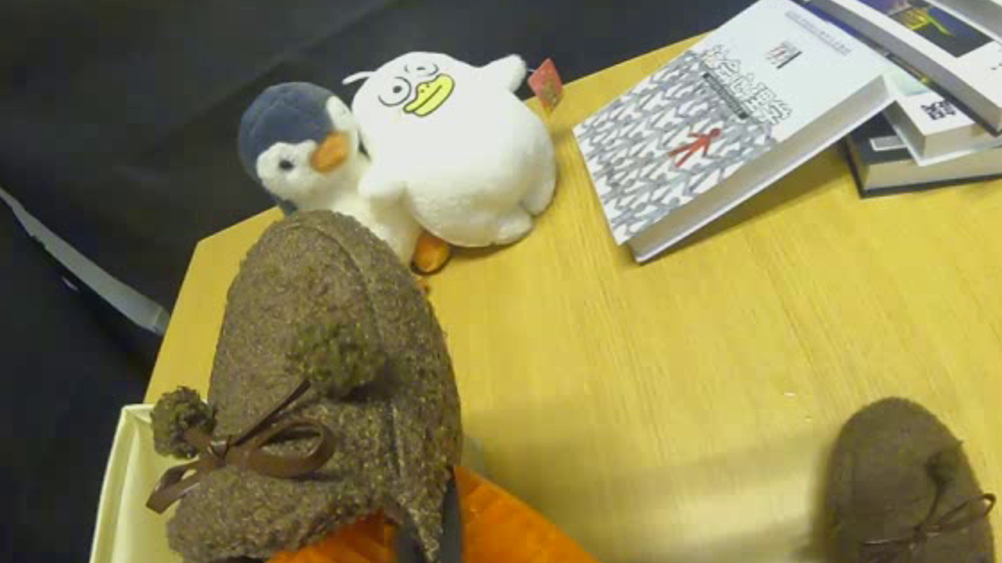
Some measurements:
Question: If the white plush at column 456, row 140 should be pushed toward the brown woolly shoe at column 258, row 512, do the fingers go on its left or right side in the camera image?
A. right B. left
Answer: A.

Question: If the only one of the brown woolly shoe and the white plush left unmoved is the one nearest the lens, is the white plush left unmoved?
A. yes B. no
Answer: B.

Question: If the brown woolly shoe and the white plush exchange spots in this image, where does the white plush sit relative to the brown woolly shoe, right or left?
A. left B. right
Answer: A.

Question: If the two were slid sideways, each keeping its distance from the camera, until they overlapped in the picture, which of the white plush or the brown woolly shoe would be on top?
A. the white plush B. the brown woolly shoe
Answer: B.

